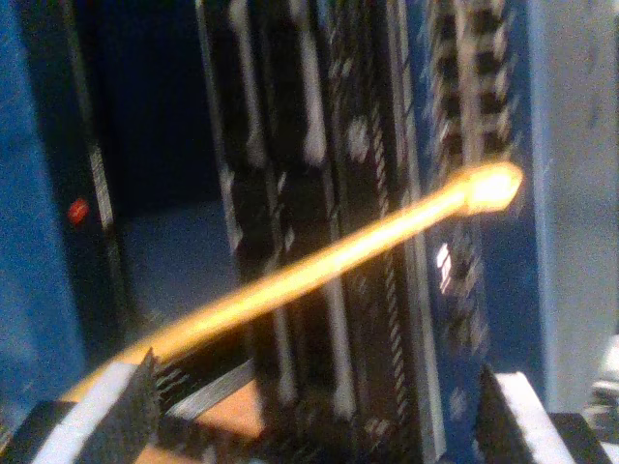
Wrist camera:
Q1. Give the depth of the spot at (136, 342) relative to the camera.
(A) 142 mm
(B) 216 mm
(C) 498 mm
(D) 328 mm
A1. (D) 328 mm

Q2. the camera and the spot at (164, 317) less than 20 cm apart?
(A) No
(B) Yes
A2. (A) No

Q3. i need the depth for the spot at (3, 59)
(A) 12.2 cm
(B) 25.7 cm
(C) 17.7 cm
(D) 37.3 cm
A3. (B) 25.7 cm

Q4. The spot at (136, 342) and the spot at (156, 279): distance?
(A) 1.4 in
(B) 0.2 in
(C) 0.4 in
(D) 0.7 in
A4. (A) 1.4 in

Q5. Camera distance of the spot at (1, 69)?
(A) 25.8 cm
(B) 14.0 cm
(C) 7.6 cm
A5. (A) 25.8 cm

